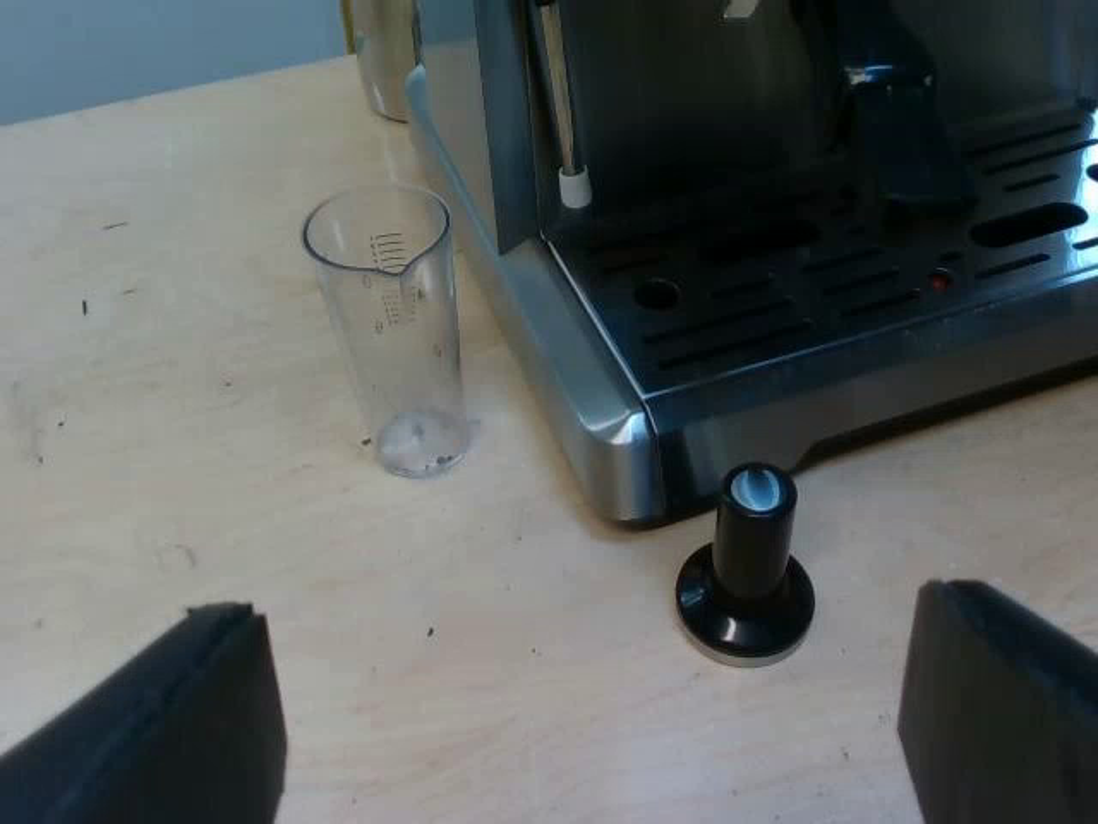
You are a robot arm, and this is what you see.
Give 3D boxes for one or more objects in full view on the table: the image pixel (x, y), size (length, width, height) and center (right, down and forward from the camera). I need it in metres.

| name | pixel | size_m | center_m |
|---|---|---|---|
| black coffee tamper | [743, 599] | [0.047, 0.035, 0.069] | [0.069, 0.055, 0.352] |

